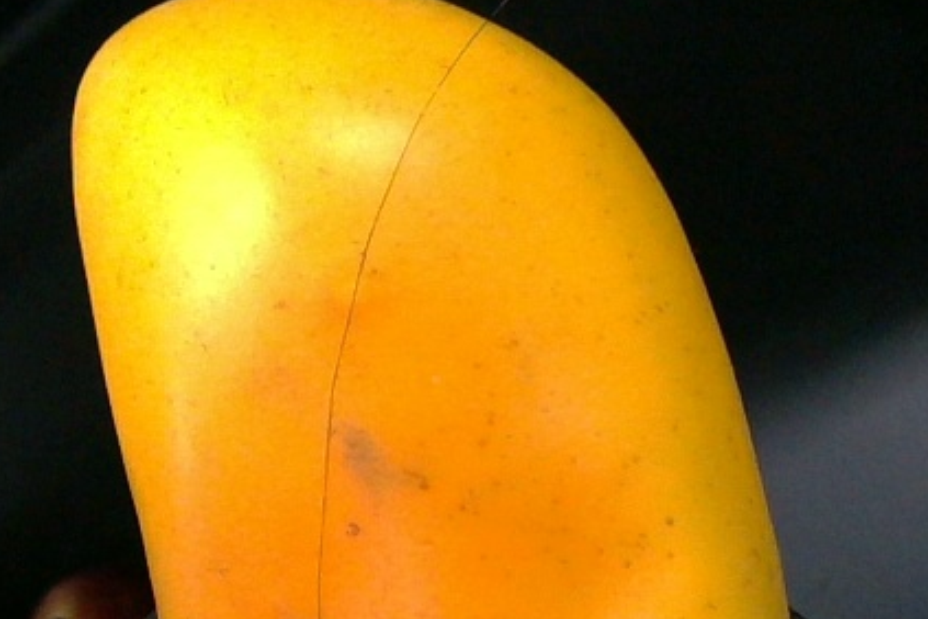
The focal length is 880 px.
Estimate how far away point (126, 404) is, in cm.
7.6
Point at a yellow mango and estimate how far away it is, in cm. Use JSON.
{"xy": [455, 407], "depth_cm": 6.9}
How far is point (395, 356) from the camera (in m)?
0.069
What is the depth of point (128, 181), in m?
0.075
